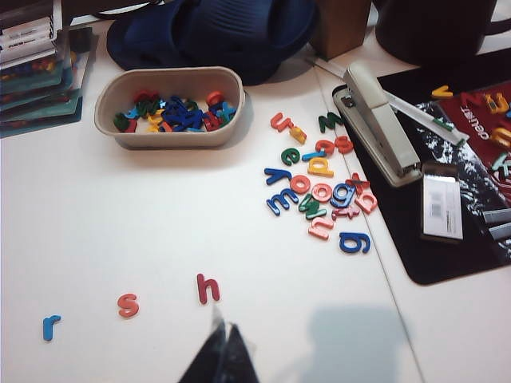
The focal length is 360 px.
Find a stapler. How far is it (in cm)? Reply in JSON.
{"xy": [362, 104], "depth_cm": 43.2}
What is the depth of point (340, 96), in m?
0.488
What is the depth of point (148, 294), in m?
0.392
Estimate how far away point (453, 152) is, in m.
0.433
